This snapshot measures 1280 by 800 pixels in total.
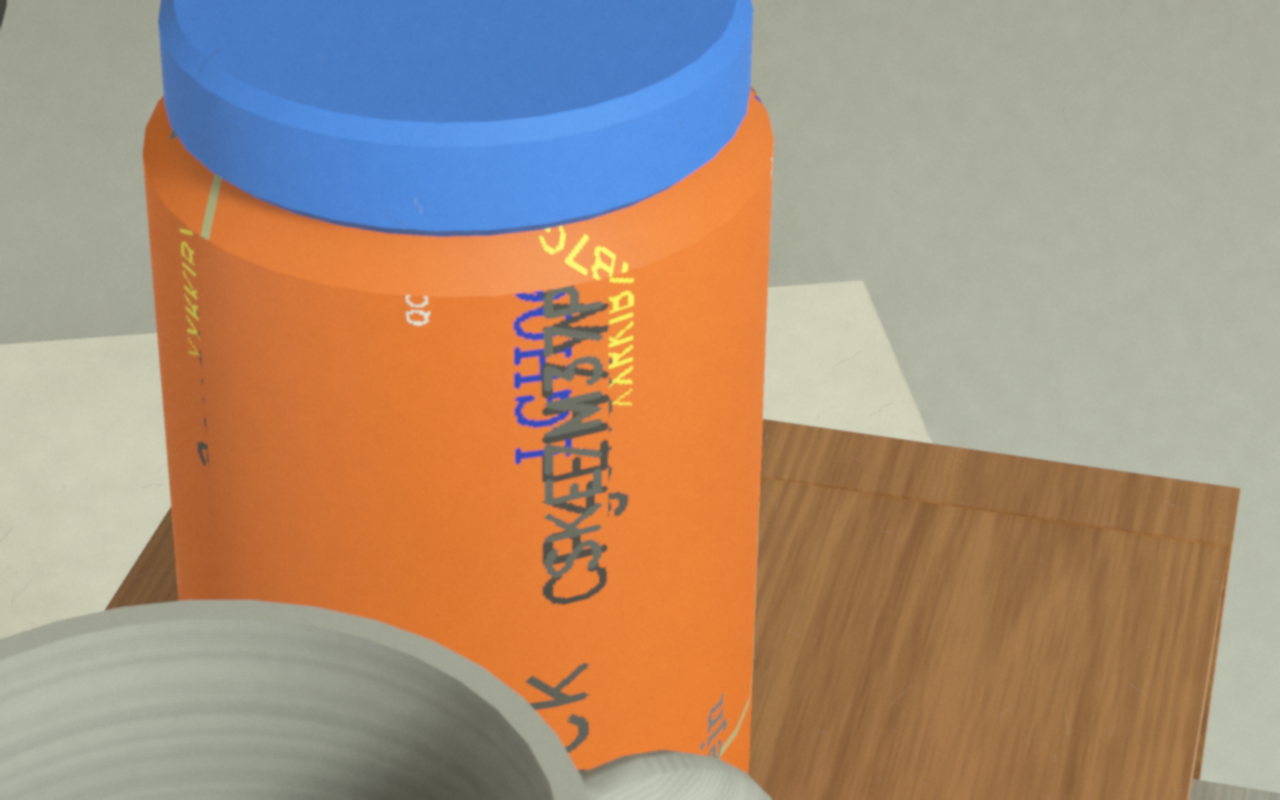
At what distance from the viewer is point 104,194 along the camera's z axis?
330.0 centimetres

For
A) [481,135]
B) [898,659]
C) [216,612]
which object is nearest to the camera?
[216,612]

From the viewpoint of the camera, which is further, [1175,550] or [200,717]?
[1175,550]

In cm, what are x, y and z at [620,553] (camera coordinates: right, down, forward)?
(-0.2, 1.9, 40.3)

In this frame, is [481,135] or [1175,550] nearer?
[481,135]

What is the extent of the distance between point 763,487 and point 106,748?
0.23 meters

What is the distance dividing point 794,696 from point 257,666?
0.590ft

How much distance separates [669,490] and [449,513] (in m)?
0.03

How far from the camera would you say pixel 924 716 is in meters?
0.48

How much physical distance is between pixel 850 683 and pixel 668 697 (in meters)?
0.07

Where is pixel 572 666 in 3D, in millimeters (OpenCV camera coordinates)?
(-8, 34, 409)

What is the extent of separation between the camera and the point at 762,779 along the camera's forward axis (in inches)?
18.55

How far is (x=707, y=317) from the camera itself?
1.296 ft

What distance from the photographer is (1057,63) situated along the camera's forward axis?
140.48 inches

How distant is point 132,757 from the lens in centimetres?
32.4

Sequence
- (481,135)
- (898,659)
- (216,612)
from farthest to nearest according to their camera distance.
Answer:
(898,659), (481,135), (216,612)

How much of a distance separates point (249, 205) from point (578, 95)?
42 mm

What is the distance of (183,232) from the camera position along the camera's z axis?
0.39 m

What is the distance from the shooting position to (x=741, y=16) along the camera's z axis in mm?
394

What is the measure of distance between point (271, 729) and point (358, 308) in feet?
0.23

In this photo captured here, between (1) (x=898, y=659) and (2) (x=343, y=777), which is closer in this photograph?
(2) (x=343, y=777)

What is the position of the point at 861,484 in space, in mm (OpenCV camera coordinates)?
(36, 14, 533)

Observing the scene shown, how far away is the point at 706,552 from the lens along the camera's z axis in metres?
0.42
